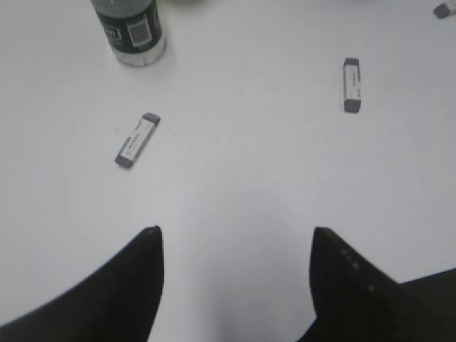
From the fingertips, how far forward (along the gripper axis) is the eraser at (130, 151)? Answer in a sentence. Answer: The along-axis distance from the fingertips to the eraser at (130, 151) works out to 0.222 m.
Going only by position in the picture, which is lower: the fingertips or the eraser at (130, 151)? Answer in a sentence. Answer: In the picture, the fingertips appear lower than the eraser at (130, 151).
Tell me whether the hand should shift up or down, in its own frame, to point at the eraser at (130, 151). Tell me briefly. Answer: Shift down.
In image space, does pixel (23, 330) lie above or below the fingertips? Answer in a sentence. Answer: In the frame, pixel (23, 330) is below the fingertips.
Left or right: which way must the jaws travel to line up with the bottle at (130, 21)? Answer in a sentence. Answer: Aligning the TCP with the bottle at (130, 21) requires a shift to the left.
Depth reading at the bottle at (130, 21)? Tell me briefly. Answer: The depth of the bottle at (130, 21) is 0.332 m.
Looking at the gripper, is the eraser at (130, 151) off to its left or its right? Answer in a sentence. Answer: The side of the gripper that the eraser at (130, 151) is on is the left.
